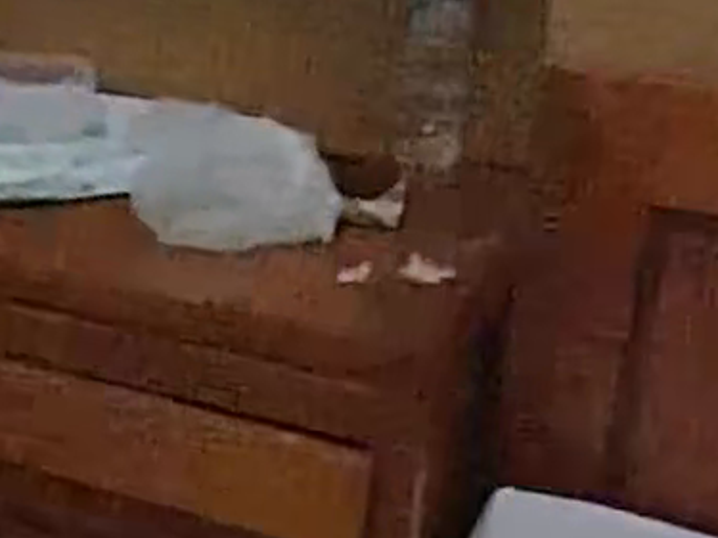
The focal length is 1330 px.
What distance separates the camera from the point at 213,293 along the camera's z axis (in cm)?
101.3

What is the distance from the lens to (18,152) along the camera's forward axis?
119.4cm

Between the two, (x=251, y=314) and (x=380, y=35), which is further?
(x=380, y=35)

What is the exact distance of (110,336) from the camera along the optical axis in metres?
1.05

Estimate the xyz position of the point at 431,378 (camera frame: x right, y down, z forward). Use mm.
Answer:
(52, 80, 995)

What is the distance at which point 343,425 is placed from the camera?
3.232 feet

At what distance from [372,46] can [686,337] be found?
0.40m

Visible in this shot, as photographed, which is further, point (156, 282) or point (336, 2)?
point (336, 2)

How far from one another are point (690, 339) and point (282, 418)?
31.2 centimetres

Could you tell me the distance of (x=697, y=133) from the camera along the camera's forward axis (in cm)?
100.5

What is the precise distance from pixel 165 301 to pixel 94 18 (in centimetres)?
39.8

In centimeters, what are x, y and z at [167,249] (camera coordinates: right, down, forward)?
(-14.6, -1.4, 100.3)

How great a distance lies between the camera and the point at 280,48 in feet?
4.16

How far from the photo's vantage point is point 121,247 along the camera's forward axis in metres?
1.04

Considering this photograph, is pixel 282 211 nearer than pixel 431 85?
Yes

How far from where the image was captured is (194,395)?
3.373 feet

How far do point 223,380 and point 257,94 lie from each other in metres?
0.37

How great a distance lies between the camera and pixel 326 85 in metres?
1.26

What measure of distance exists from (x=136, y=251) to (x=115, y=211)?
0.04m

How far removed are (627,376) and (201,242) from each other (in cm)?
35.0

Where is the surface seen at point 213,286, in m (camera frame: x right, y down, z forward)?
(-0.112, 0.013, 1.012)
